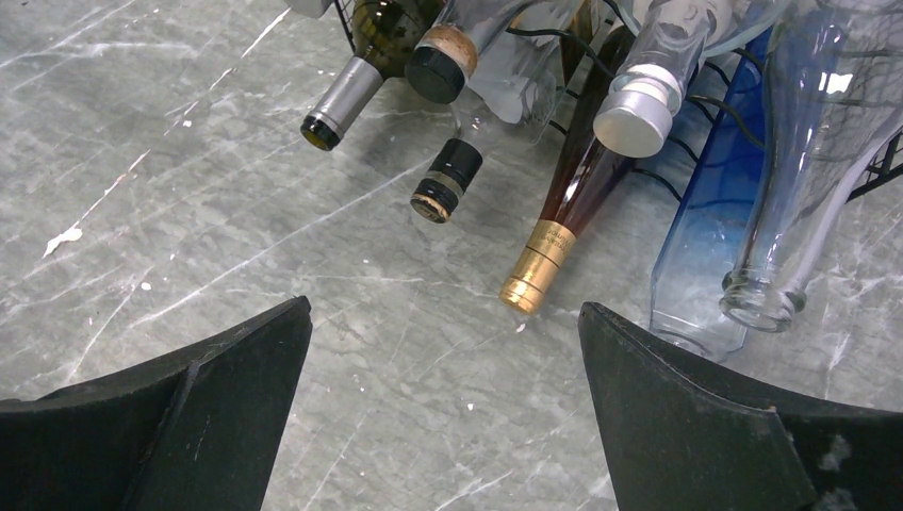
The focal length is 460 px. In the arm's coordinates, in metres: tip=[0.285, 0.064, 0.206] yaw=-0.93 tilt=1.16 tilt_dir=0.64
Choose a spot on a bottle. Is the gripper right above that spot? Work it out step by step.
Bottle: at (390, 21)
Spot straight below the gripper: (456, 355)
Offset right in the image ≈ -0.048 m
Offset up in the image ≈ 0.237 m
Image right, in the arm's axes = (cos(yaw), sin(yaw)) = (cos(-0.93), sin(-0.93)) = (0.598, -0.802)
Image up, in the arm's axes = (-sin(yaw), cos(yaw)) = (0.802, 0.598)
Move = offset right · image right + offset up · image up = -0.048 · (0.598, -0.802) + 0.237 · (0.802, 0.598) = (0.161, 0.180) m
Goal = tip + move = (0.285, 0.064) + (0.161, 0.180) = (0.446, 0.244) m
Distance to move = √(0.161² + 0.180²) = 0.241 m
Lined up (within 0.02 m)? 0.241 ≥ 0.02, so no
